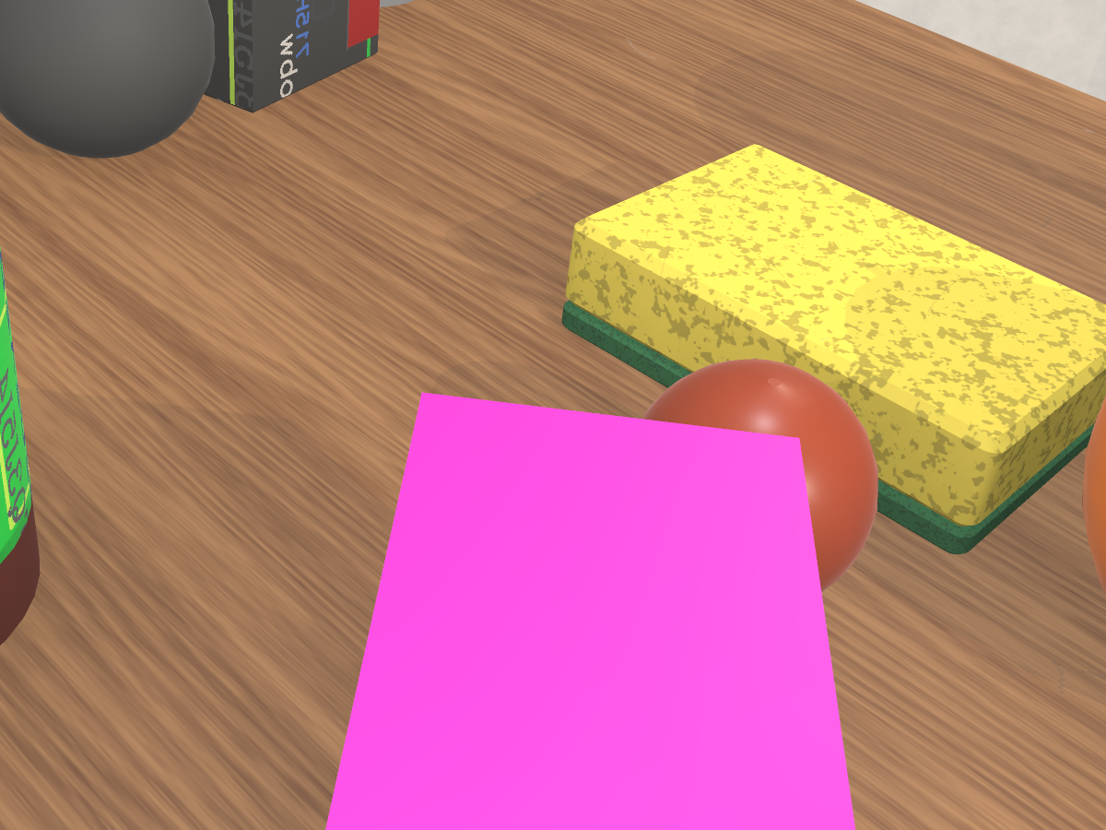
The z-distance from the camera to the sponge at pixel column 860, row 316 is 28.5 centimeters.
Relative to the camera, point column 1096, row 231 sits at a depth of 38.7 centimeters.
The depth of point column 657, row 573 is 15.9 centimeters.
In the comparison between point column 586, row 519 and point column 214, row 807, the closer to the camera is point column 586, row 519.
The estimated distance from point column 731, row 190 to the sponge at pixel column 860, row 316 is 5.3 centimeters.
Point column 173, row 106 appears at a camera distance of 34.1 centimeters.
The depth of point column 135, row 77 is 32.8 centimeters.
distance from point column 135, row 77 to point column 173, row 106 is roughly 1.4 centimeters
